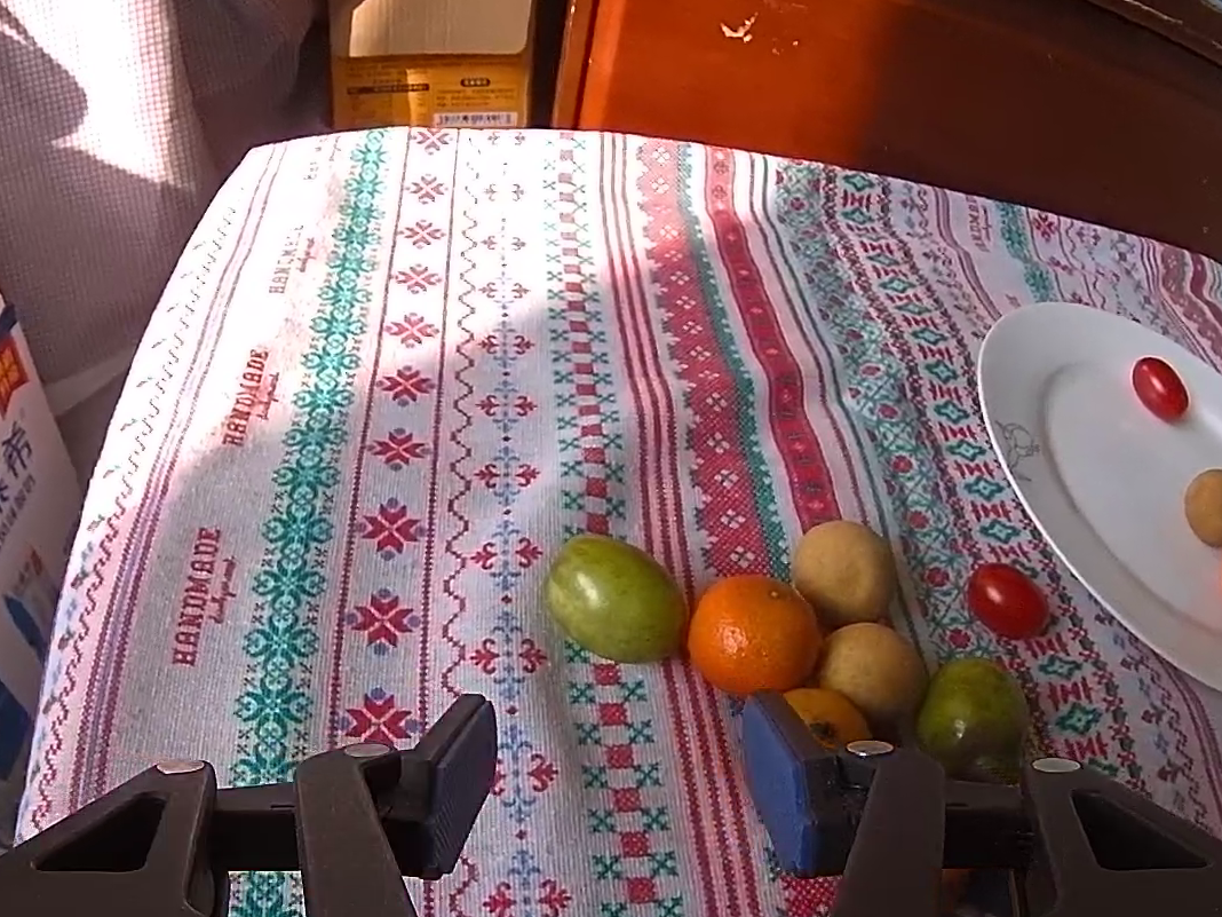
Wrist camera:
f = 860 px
Figure out whether the cardboard box at 426,23 or the white plate at 1098,473 is nearer the camera. Reply in plain English.
Answer: The white plate is the nearer one.
What gripper opening do I need for the green fruit at 610,597? I need it in cm. Reply in plain English.
Answer: 3.6 centimetres, roughly.
Tell me the distance from the camera to the green fruit at 610,597. I need it in cm. Reply in plain English.
Answer: About 20.1 centimetres from the camera.
